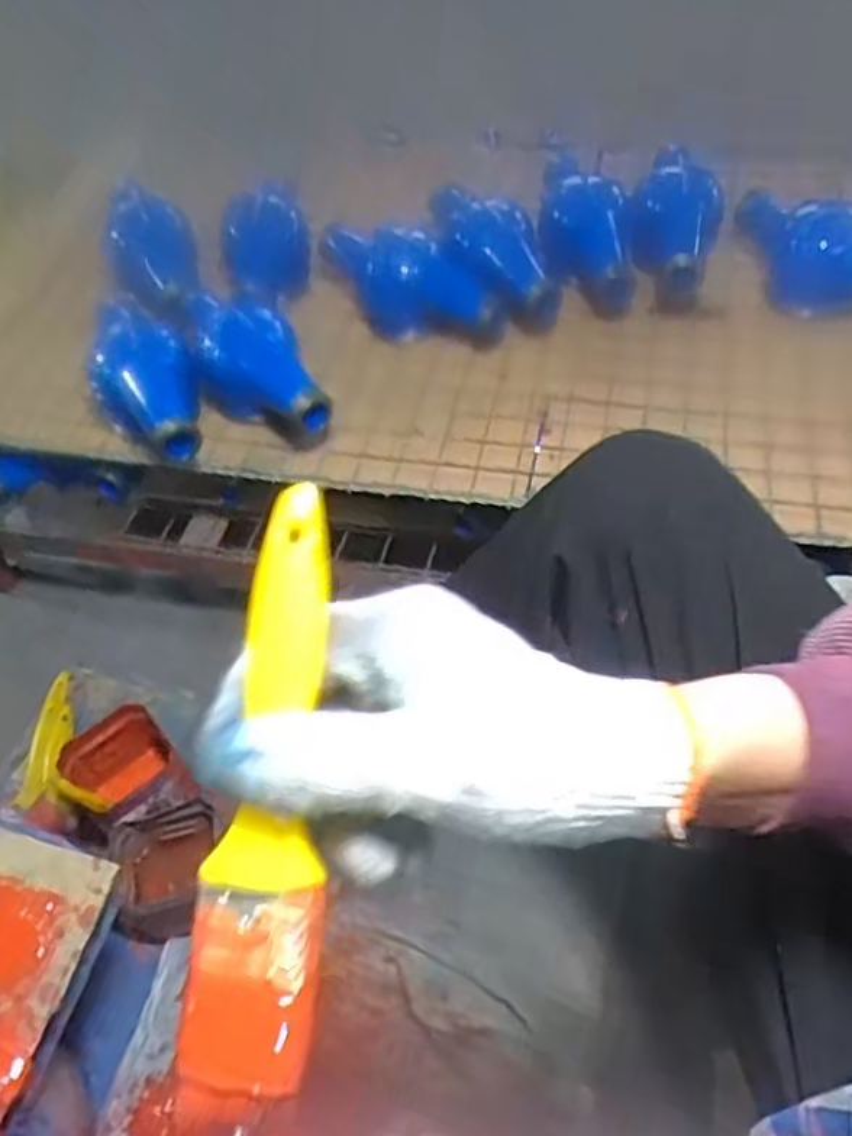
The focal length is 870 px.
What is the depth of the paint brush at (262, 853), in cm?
25.2
